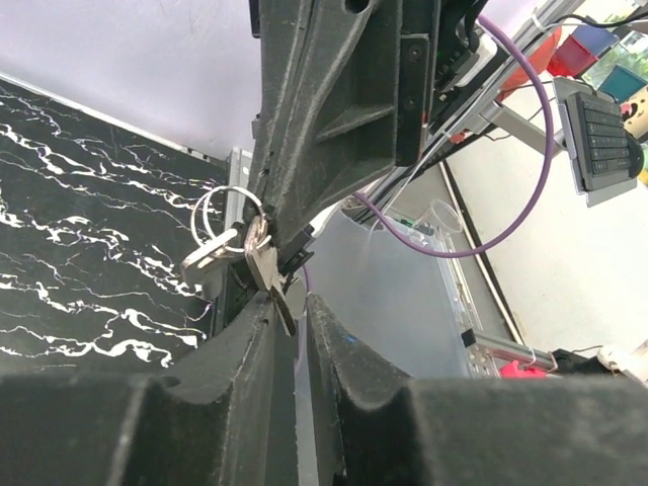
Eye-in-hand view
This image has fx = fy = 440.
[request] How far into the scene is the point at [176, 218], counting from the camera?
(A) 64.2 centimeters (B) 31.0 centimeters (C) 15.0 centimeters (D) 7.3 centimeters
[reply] A
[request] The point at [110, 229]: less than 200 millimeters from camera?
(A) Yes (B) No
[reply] B
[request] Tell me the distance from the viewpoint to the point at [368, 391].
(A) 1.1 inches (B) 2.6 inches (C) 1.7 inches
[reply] B
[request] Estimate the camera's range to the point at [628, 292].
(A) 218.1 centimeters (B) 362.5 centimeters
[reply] A
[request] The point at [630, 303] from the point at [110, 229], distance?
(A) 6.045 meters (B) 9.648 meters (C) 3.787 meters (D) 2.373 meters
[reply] D
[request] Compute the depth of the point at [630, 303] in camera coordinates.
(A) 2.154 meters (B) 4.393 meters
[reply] A
